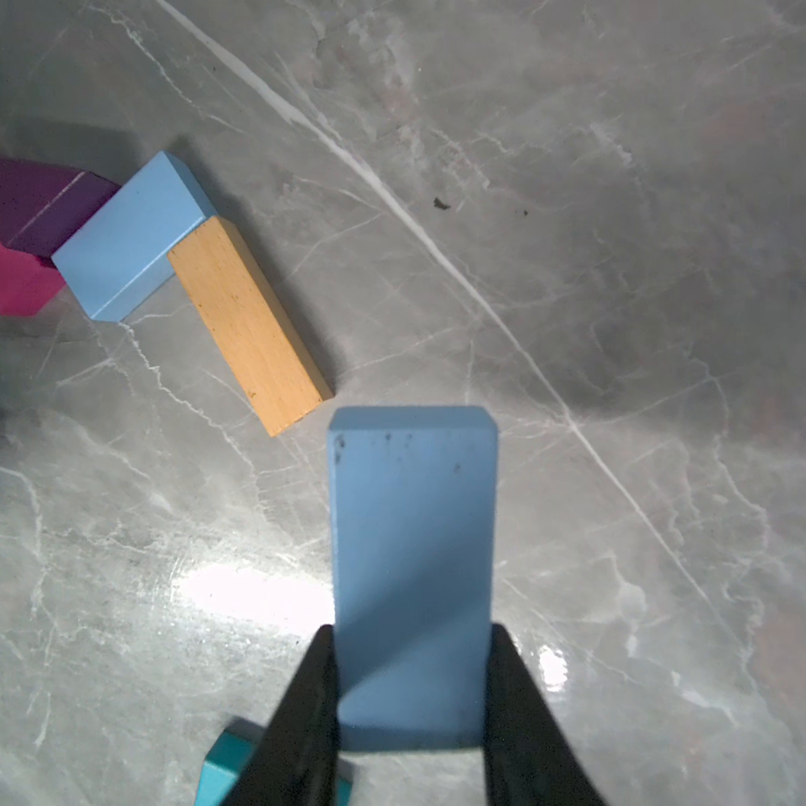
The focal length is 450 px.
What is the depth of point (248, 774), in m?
0.063
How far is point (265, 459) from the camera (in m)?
0.184
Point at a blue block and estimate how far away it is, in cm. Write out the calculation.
Pixel: (412, 460)
Edge pixels: (334, 578), (491, 578)
Size in the image = 491 - 334 = 157 px
Actual size ≈ 2.8 cm
Depth = focal length · actual size / size in the image = 450 · 2.8 / 157 = 8.0 cm
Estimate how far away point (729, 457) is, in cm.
15.9
